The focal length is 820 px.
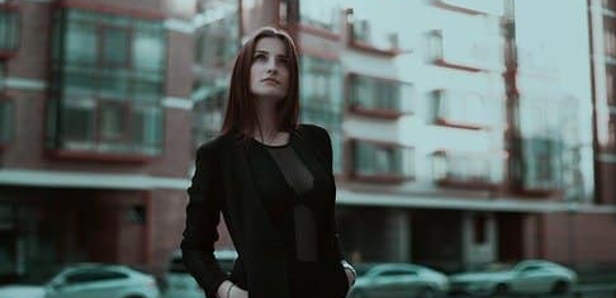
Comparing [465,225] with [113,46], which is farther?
[465,225]

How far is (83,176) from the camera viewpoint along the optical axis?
20.3 meters

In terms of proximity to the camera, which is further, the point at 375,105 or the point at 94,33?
the point at 375,105

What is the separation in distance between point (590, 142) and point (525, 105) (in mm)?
20344

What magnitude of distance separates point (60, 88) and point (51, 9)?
206 centimetres

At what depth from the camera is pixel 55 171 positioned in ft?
65.7

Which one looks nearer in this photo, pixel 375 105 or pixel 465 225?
pixel 375 105

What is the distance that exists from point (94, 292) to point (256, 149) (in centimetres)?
1309

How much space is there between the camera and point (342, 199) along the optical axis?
84.3ft

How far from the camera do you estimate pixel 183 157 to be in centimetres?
2233

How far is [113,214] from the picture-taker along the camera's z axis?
22.0m

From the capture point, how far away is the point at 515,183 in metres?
30.9

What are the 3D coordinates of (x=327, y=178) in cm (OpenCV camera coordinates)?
(5, 7, 208)

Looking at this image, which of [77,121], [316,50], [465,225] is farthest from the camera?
[465,225]

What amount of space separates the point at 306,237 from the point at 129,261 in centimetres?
2037

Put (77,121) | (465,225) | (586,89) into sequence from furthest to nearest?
1. (465,225)
2. (77,121)
3. (586,89)

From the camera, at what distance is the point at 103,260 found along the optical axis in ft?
71.9

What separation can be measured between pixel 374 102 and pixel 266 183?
24781 mm

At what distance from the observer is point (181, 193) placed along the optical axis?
22125 mm

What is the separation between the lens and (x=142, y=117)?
20.9 metres

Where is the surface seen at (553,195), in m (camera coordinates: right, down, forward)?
(9.56, 1.83, 32.07)

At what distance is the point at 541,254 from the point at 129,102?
19.4 meters

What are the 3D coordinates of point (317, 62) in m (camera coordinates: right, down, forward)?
(0.28, -2.55, 24.22)
